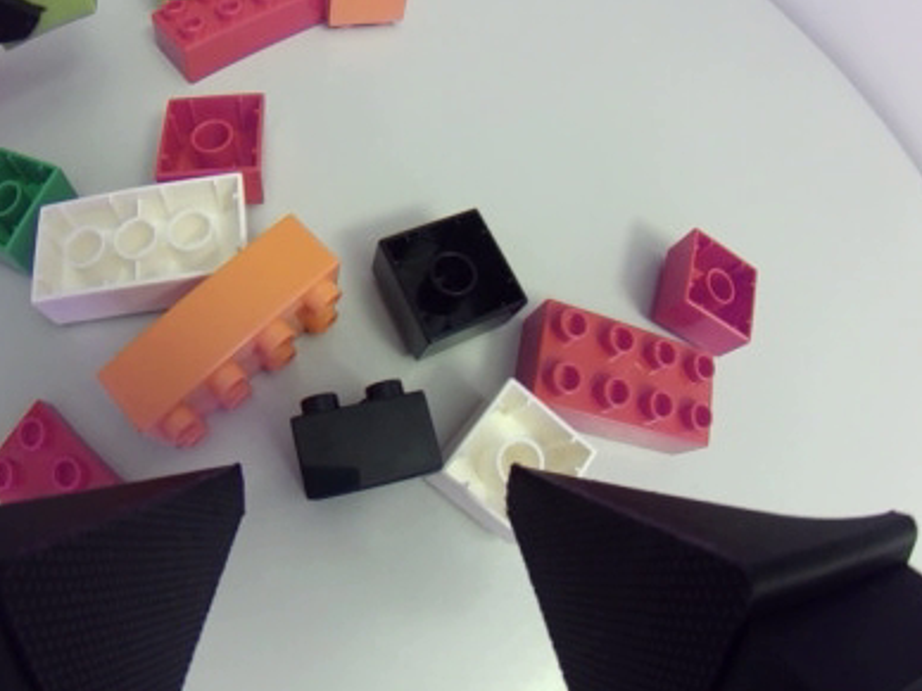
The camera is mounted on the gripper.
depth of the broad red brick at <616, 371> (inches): 5.7
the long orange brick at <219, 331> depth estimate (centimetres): 12.2
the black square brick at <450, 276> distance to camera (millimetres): 152
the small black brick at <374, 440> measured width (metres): 0.020
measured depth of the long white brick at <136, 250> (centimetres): 13.7
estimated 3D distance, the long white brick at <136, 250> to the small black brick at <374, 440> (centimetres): 8.3
